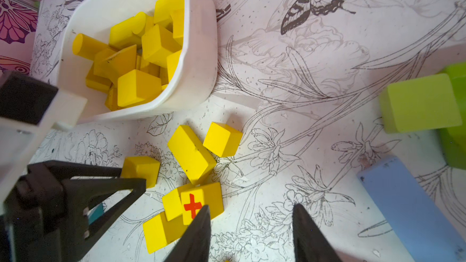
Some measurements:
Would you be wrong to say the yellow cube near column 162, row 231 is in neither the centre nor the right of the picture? no
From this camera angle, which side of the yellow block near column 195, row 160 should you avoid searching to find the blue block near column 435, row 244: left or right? left
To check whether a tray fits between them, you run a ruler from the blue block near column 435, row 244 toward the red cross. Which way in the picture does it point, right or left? left
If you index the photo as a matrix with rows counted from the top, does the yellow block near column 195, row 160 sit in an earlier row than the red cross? yes
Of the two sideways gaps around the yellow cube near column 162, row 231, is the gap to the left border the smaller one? yes
